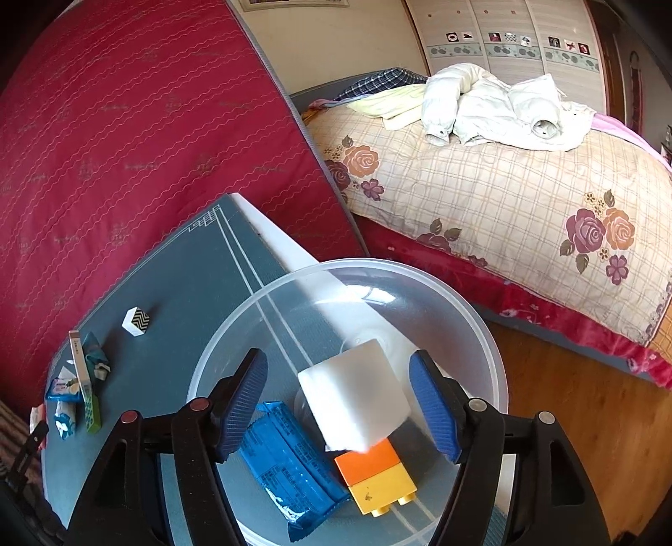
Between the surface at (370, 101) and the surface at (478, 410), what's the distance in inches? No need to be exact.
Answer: About 42 inches, straight-line.
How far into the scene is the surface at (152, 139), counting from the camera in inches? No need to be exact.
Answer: It's roughly 19 inches from the lens.
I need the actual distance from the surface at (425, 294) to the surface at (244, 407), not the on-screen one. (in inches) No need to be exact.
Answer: It's about 6 inches.
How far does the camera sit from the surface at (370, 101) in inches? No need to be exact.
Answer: Estimated at 32 inches.
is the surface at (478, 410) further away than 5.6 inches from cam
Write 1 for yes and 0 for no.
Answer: 0
